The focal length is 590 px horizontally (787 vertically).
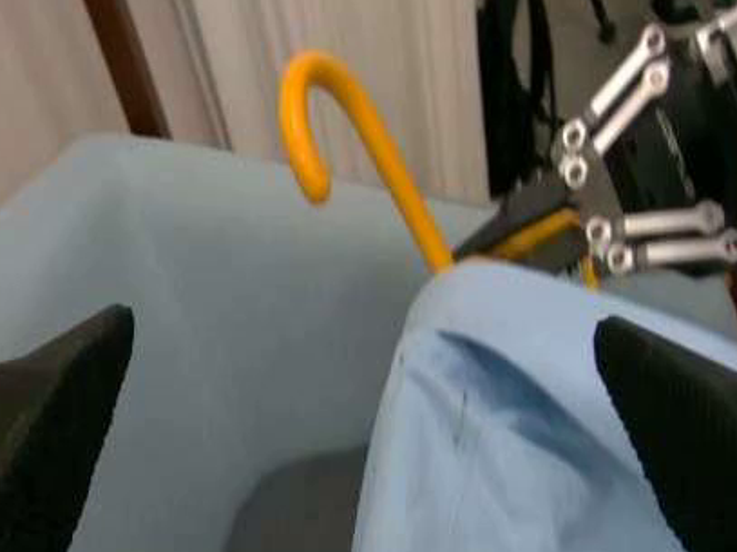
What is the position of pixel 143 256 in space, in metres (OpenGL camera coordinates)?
(-0.244, 0.016, -0.618)

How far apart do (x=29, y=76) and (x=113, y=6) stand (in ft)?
0.528

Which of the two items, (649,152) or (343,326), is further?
(343,326)

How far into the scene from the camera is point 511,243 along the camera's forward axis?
28.1 centimetres

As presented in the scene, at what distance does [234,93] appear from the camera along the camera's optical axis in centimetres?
113.7

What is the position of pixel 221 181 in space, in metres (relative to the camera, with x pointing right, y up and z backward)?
(-0.158, 0.075, -0.623)

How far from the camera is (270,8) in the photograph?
1.065 metres

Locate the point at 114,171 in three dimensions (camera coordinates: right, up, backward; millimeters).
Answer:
(-278, 86, -626)

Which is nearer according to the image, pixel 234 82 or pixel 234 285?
pixel 234 285

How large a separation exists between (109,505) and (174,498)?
0.099m

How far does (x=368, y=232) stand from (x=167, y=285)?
0.755 ft

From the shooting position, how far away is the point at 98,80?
83.4 cm

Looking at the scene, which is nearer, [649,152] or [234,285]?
[649,152]

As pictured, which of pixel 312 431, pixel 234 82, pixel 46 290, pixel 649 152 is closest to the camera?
pixel 649 152

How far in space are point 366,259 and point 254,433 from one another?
246mm

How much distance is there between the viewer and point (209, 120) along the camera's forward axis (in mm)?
1175

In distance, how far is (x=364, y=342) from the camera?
25.99 inches

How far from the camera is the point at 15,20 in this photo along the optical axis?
69.7cm

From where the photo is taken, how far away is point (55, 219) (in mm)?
567

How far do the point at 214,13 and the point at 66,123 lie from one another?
0.390 metres

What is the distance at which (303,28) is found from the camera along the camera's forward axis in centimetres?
108.3

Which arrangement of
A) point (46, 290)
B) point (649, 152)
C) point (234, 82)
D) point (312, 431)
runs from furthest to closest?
1. point (234, 82)
2. point (312, 431)
3. point (46, 290)
4. point (649, 152)

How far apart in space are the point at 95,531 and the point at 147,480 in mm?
80
